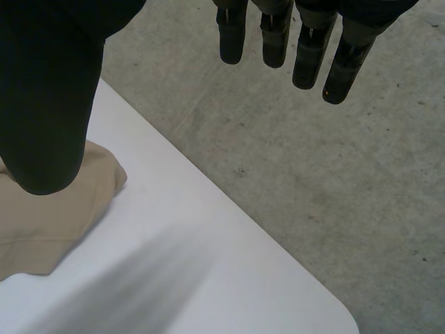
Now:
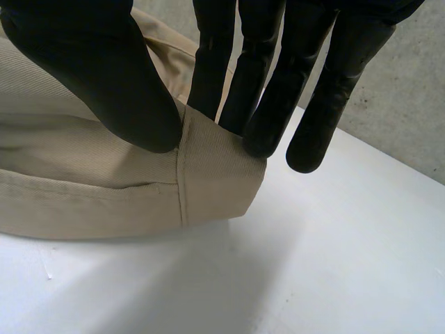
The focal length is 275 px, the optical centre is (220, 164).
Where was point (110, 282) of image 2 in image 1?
out of view
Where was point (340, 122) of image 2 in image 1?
[221, 183]
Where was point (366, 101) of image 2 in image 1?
[242, 171]
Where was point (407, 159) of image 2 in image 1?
[264, 225]
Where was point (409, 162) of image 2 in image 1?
[265, 227]
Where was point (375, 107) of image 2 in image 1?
[248, 178]
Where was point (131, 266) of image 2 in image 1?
out of view
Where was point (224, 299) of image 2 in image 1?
out of view
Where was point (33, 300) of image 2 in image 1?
out of view
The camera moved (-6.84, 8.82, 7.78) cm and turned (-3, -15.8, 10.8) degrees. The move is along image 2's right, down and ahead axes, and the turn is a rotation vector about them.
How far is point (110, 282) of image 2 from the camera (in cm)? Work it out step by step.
Same point in image 1: out of view, so can't triangulate
Depth ≈ 14.9 cm
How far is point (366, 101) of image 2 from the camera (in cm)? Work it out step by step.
Same point in image 1: (242, 171)
Lens distortion: small
Without the rotation = (242, 171) rotated by (3, 15.8, -10.8) degrees = (321, 145)
Shift in x = 321 − 366 = -45 px
Pixels from centre = 321 − 220 = 101 px
Depth = (focal length × move right − pixels from centre × move ahead) / shift = (275 × (-6.84) − 101 × 7.78) / (-45) = (-1881 − 785.78) / (-45) = -2666.78 / (-45) = 59.3 cm
